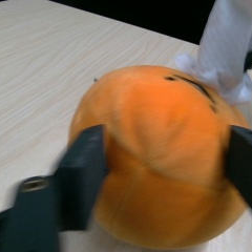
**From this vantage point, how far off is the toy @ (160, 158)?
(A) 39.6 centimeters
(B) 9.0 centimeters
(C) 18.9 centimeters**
(B)

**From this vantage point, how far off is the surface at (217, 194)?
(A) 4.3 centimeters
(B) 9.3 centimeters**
(B)

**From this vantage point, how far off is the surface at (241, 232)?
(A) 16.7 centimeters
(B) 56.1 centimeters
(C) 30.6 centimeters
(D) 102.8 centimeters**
(A)

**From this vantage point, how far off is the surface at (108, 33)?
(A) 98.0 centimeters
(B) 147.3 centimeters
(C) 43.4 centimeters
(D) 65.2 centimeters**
(C)

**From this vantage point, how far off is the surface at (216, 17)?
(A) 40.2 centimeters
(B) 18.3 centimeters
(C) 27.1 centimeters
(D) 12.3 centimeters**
(D)

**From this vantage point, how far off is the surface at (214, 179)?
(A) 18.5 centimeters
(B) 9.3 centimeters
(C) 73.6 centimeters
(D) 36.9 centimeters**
(B)

